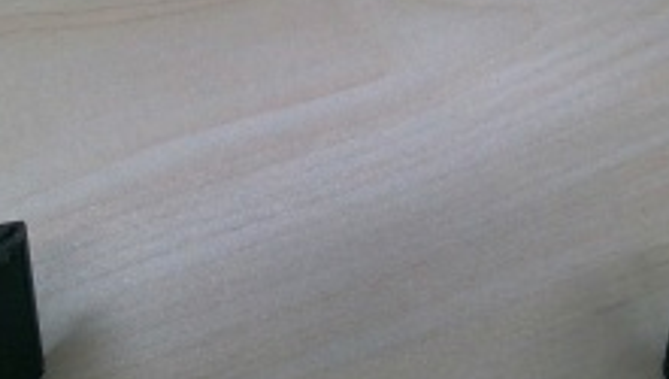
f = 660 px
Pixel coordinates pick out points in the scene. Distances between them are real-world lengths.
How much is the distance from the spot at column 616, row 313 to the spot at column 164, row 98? 0.082 m
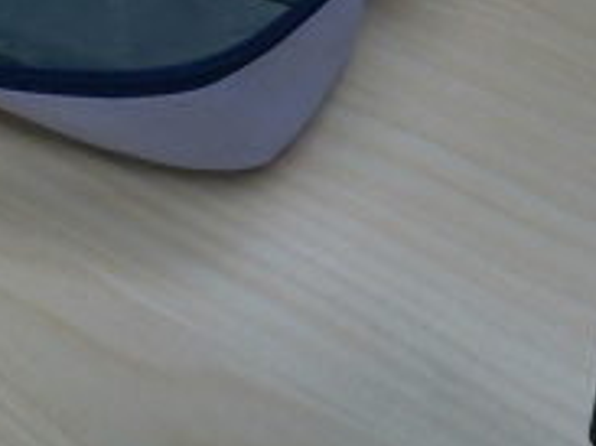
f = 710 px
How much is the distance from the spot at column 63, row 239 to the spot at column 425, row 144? 0.118 m
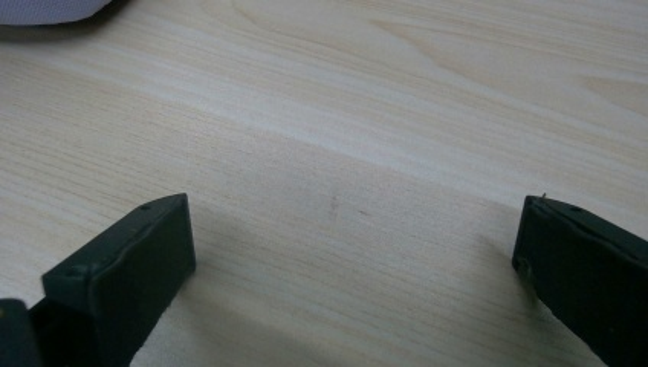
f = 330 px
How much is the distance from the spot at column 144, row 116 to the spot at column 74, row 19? 0.055 m
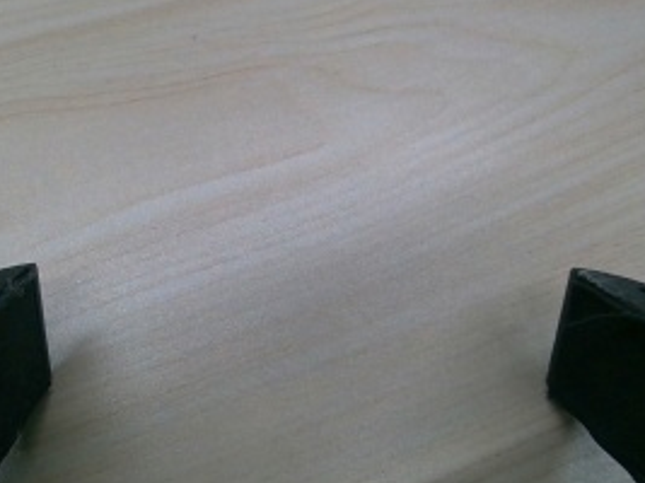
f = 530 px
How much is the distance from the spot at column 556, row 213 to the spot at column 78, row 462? 0.106 m
